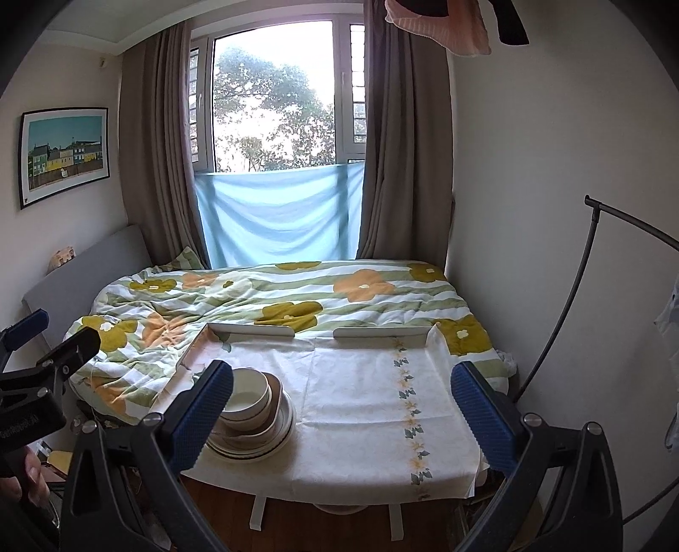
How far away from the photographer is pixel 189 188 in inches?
57.96

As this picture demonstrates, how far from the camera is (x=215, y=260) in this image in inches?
71.55

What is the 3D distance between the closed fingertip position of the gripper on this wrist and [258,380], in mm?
354

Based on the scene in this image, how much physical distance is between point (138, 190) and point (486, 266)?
2.241 metres

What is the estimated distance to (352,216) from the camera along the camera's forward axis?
176.7 cm

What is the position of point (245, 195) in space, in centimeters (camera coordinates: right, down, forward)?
(-65.7, -63.9, 163.2)

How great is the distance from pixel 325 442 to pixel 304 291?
917 millimetres

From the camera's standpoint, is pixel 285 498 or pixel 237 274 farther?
pixel 237 274

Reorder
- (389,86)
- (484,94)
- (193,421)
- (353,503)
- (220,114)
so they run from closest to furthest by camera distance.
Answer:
(193,421)
(353,503)
(484,94)
(389,86)
(220,114)

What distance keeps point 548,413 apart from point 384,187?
1.439 meters

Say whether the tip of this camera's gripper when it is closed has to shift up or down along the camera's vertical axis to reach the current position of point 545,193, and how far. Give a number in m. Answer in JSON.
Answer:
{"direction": "up", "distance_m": 0.375}

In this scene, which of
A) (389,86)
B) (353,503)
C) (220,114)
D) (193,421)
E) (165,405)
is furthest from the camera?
(220,114)

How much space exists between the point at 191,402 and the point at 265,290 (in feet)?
4.154

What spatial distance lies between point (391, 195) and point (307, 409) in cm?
138.4

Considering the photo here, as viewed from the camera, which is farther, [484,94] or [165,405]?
[484,94]

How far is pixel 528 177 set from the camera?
2.471 ft

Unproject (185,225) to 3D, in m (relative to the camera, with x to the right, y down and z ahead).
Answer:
(-1.099, -0.450, 1.580)

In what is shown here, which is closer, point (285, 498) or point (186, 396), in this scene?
point (186, 396)

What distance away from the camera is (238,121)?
4.718 ft

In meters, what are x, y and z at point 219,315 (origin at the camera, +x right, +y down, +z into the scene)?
(-0.560, 0.123, 1.115)

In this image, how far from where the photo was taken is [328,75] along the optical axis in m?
1.356

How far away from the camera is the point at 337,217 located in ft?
5.777

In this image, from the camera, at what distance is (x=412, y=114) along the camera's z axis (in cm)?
130.8

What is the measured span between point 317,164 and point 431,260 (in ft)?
3.330

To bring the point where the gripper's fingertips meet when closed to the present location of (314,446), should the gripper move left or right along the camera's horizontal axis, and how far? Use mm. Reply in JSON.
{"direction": "left", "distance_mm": 47}

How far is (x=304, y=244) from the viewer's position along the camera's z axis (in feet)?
5.962

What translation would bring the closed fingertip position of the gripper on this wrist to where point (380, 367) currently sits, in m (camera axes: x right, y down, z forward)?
(0.091, 0.146, 0.455)
